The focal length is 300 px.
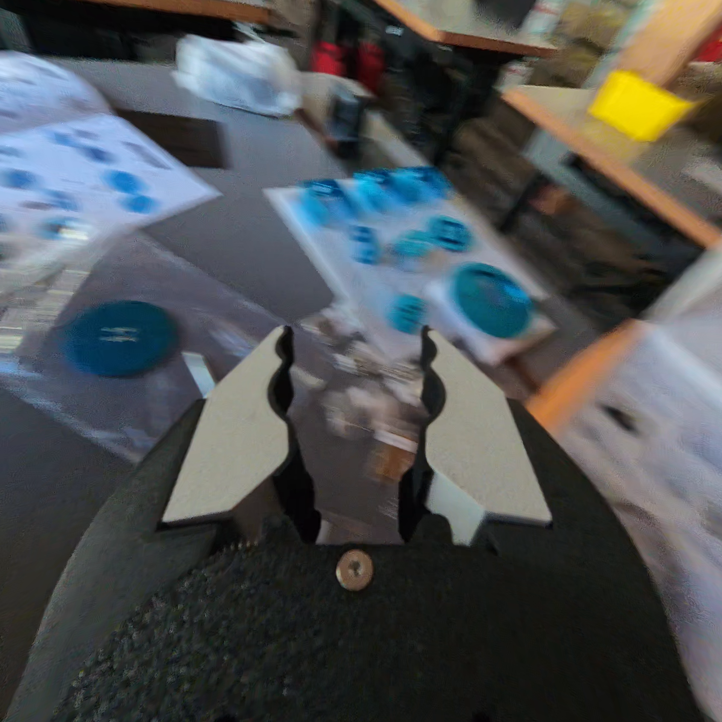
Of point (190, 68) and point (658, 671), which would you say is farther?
point (190, 68)

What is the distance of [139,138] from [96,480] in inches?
17.98

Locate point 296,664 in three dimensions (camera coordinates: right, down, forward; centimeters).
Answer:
(-0.9, 4.0, 4.0)

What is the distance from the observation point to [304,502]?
23.9 cm

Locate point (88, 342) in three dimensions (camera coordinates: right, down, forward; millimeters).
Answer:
(-234, -16, 261)

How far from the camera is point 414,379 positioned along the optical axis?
315mm

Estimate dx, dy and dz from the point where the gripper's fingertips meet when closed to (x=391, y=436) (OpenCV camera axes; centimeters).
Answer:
(2.9, 8.4, 12.5)

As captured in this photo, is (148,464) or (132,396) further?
(132,396)

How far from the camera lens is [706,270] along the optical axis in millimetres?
320

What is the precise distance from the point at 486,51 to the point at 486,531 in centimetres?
191.1

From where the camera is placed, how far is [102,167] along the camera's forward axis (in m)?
0.375

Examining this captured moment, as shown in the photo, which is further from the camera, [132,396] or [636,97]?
[636,97]

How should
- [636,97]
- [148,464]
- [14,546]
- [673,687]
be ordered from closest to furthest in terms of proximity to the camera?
[673,687] → [148,464] → [14,546] → [636,97]

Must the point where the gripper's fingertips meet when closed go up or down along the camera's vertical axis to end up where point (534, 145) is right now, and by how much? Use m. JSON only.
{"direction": "up", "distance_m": 0.686}

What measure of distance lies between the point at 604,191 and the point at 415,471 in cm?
110.1

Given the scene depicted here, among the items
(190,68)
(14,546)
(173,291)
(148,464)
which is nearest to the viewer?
(148,464)

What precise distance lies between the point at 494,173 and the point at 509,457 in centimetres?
283.7

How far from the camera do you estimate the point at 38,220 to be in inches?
12.43

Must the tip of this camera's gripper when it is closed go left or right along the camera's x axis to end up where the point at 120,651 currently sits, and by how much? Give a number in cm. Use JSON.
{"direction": "left", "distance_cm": 3.2}

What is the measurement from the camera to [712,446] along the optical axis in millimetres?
282

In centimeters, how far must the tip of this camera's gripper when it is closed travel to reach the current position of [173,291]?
25.5

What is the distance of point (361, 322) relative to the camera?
0.340 meters

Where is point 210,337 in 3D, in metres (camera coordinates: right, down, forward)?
(-0.146, -0.023, 0.293)

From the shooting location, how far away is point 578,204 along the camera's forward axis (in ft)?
7.583

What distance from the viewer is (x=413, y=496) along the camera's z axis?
0.254 meters

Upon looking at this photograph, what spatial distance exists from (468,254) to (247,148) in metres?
0.375

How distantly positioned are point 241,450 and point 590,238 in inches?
106.93
